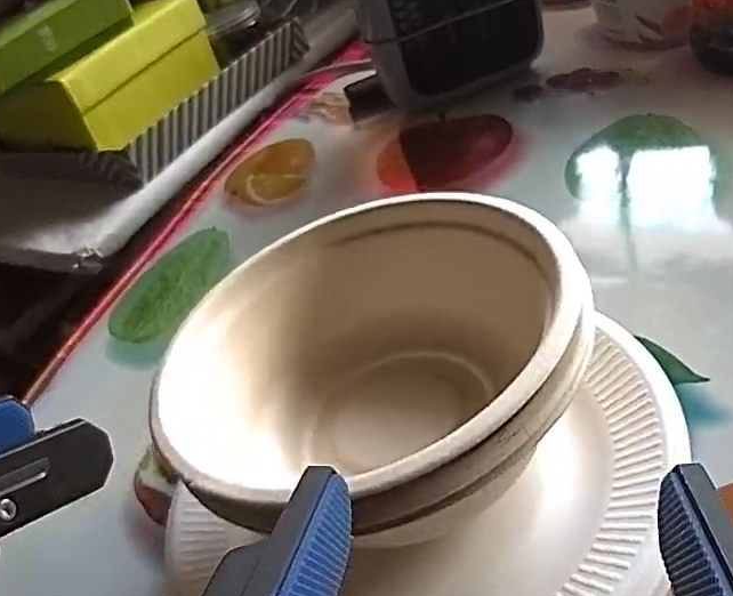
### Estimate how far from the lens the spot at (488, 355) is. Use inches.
8.9 inches or so.

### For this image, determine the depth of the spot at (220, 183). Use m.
The spot at (220, 183) sits about 0.479 metres away.

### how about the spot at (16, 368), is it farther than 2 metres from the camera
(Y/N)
N

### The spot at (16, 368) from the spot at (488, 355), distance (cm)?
Looks like 94.3 centimetres.

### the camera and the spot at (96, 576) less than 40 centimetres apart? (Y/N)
Y

